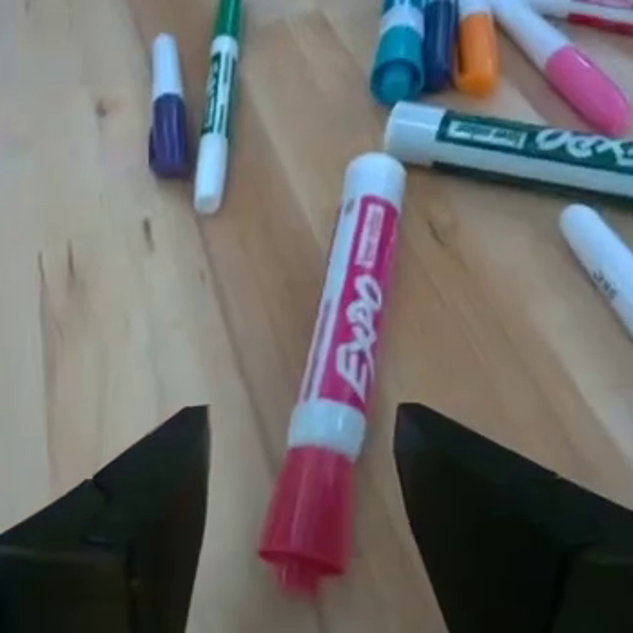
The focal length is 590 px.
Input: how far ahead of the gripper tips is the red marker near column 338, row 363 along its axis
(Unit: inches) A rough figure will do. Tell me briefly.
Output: Approximately 1 inch.
